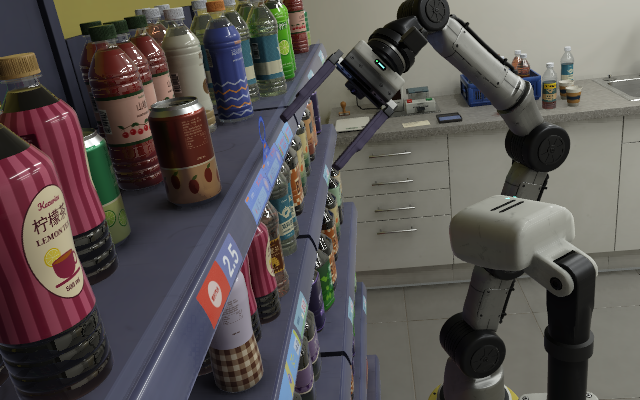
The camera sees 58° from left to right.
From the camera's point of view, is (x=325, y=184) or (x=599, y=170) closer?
(x=325, y=184)

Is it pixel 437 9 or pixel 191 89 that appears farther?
pixel 191 89

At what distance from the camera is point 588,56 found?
122.41 inches

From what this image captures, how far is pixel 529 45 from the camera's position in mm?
3110

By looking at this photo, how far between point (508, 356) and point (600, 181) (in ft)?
3.190

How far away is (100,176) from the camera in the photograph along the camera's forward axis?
1.887 ft

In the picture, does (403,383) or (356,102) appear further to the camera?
(356,102)

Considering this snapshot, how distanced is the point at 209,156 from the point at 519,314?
2.448 metres

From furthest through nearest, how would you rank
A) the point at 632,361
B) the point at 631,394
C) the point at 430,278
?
1. the point at 430,278
2. the point at 632,361
3. the point at 631,394

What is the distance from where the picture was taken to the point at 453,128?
2.686 m

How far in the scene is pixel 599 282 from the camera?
9.648ft

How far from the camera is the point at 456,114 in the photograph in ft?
9.296

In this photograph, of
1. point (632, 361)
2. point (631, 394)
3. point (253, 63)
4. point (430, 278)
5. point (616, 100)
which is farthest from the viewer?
point (430, 278)

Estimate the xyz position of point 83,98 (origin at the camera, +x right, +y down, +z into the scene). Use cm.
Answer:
(-47.4, -20.3, 115.1)

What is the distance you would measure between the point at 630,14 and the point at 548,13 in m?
0.420

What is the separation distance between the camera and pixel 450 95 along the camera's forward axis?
3222 mm

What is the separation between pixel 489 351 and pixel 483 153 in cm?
190.8

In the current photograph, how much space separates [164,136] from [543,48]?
114.94 inches

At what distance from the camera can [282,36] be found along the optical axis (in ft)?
4.356

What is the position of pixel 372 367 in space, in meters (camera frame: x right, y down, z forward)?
(0.216, 0.689, 2.365)

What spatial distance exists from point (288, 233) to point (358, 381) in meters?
0.812

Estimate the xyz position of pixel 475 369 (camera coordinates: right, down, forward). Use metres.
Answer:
(0.267, 0.291, 0.988)

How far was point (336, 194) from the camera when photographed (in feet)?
6.387
